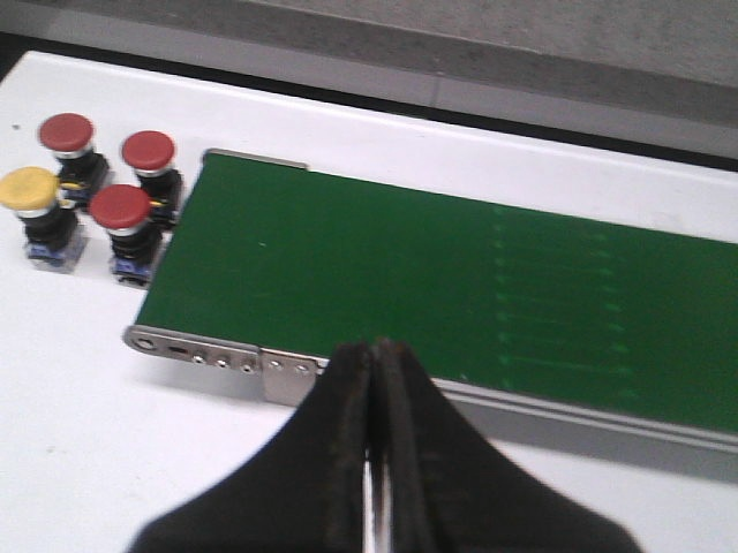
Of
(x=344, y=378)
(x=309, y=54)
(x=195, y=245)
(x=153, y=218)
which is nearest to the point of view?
(x=344, y=378)

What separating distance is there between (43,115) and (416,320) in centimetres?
40.5

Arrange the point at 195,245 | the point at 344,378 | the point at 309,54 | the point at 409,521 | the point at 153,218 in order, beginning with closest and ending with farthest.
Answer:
1. the point at 409,521
2. the point at 344,378
3. the point at 195,245
4. the point at 153,218
5. the point at 309,54

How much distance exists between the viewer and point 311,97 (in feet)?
1.901

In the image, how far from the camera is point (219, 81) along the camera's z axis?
58.0 cm

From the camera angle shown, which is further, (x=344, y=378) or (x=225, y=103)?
(x=225, y=103)

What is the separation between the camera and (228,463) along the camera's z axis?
0.355 metres

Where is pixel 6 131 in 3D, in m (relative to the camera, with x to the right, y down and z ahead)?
(-0.322, -0.106, 0.504)

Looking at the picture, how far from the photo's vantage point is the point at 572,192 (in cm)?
52.9

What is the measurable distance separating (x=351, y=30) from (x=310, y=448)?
483 millimetres

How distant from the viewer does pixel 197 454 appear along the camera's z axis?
35.6 centimetres

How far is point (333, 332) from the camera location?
34.0 centimetres

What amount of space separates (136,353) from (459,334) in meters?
0.221

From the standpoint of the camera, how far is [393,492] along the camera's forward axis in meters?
0.074

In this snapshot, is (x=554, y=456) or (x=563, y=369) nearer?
(x=563, y=369)

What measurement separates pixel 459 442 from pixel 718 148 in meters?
0.598

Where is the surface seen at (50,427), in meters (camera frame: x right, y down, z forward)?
(-0.200, 0.111, 0.356)

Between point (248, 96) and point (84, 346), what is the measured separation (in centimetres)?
29.1

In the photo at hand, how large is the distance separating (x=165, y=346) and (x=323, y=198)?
0.480 feet

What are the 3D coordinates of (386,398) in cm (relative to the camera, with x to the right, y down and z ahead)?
(0.3, 2.5, 9.6)

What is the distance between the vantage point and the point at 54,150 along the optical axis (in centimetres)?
40.2

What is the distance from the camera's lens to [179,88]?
56.2 cm
